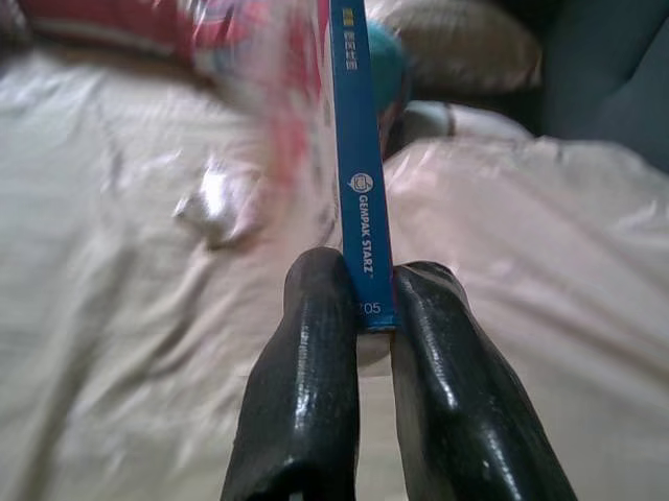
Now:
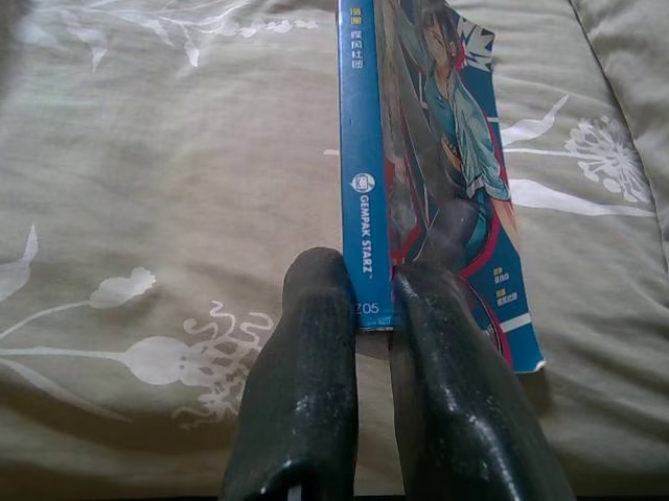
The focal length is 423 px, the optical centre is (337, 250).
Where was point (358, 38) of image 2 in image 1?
moved
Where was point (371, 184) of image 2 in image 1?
moved
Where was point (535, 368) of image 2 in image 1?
out of view
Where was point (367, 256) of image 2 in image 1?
moved
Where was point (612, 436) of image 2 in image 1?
out of view
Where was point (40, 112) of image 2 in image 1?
out of view
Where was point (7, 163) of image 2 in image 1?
out of view
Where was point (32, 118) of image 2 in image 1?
out of view
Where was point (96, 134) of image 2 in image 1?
out of view
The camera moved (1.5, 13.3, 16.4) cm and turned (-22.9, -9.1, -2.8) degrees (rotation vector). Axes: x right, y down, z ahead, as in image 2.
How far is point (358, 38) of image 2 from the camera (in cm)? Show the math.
Match in image 1: it moved, so can't triangulate
Estimated depth ≈ 11.0 cm
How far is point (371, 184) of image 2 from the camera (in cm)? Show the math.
Match in image 1: it moved, so can't triangulate
Estimated depth ≈ 9.6 cm
